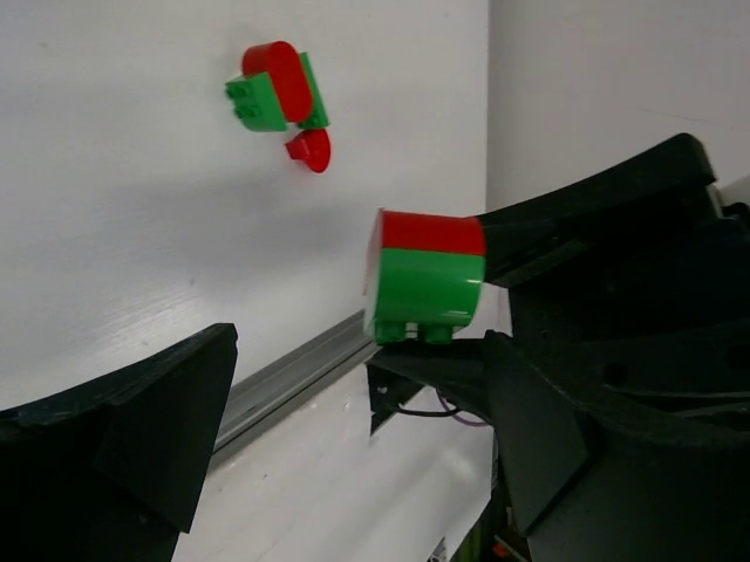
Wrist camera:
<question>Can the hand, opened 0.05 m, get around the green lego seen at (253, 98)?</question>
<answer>Yes.</answer>
